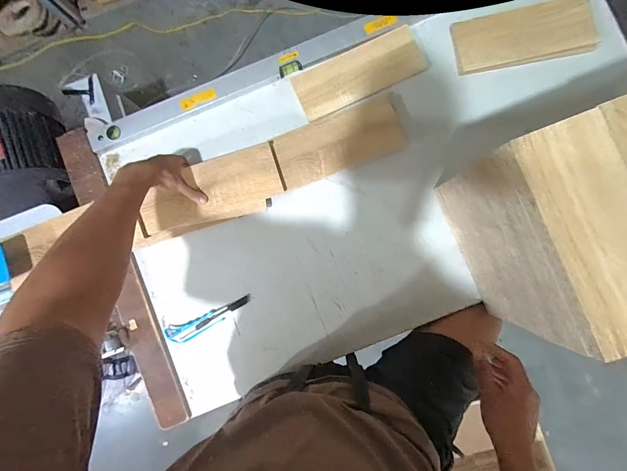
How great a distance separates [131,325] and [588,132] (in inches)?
34.55

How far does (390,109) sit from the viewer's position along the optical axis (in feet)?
2.147

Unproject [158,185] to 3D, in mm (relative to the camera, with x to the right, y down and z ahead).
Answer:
(-284, -93, 550)

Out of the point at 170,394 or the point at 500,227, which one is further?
the point at 170,394

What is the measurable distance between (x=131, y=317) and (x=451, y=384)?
69.8 cm

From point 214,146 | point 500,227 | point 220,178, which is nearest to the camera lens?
point 500,227

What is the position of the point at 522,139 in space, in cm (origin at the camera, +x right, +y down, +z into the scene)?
(26.5, -12.2, 38.1)

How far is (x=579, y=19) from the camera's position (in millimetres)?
642

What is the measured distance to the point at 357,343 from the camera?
677mm

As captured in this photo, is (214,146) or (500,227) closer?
(500,227)

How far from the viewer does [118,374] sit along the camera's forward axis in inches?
57.18

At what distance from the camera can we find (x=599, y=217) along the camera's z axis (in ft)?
1.227

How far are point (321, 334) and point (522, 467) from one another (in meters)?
0.389

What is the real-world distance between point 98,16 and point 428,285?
7.031 feet

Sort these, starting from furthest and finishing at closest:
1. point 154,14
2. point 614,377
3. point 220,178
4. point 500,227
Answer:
point 154,14, point 614,377, point 220,178, point 500,227

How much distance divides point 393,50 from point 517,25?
0.286 metres

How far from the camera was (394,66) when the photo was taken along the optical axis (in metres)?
0.672

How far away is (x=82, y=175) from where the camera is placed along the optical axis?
0.709 m

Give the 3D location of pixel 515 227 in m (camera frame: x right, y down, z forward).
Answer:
(0.294, -0.012, 0.435)

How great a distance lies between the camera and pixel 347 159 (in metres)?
0.667

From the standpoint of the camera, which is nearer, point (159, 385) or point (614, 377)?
point (159, 385)

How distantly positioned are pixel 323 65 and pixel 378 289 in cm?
52.4

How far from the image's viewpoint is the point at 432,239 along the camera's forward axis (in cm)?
66.0
